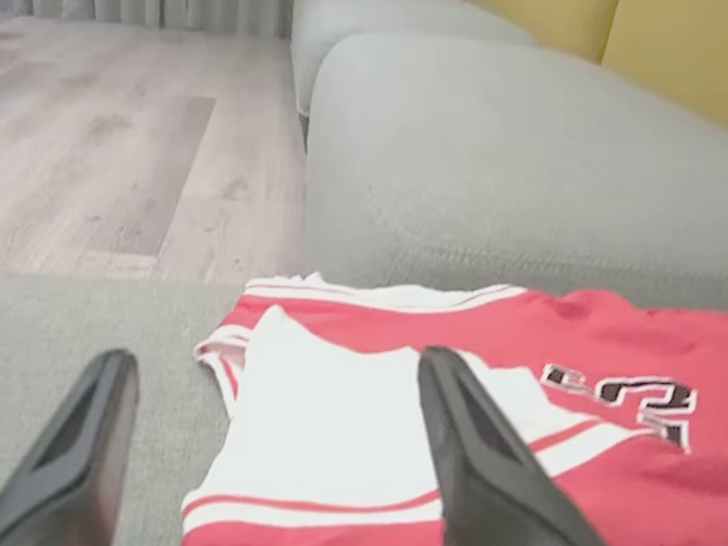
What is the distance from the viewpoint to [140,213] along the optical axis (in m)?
1.359

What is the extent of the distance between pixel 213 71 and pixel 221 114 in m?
0.585

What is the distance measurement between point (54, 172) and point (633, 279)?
1293 mm

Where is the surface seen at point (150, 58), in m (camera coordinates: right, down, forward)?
(-0.825, -0.832, 2.700)

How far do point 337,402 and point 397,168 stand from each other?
1.475ft

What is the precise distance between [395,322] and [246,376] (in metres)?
0.091

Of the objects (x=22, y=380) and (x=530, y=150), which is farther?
(x=530, y=150)

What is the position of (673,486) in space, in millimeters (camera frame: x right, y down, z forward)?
(99, 69, 236)

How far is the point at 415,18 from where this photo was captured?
5.719 feet

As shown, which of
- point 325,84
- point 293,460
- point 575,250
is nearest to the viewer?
point 293,460

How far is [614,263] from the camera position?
0.583 meters

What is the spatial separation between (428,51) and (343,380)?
3.381ft

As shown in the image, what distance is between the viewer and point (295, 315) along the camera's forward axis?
13.51 inches

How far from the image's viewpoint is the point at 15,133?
5.554ft

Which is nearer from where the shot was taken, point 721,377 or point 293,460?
point 293,460

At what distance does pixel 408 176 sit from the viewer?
0.667 meters

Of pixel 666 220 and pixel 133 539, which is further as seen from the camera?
pixel 666 220

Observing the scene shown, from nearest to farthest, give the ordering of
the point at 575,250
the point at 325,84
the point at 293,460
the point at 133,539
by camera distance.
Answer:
the point at 133,539 → the point at 293,460 → the point at 575,250 → the point at 325,84

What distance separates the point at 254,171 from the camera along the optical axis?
5.500ft

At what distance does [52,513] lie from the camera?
2.72 inches

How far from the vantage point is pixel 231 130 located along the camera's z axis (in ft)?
6.358

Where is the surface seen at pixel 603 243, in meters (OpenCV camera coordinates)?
(0.188, -0.023, 0.594)
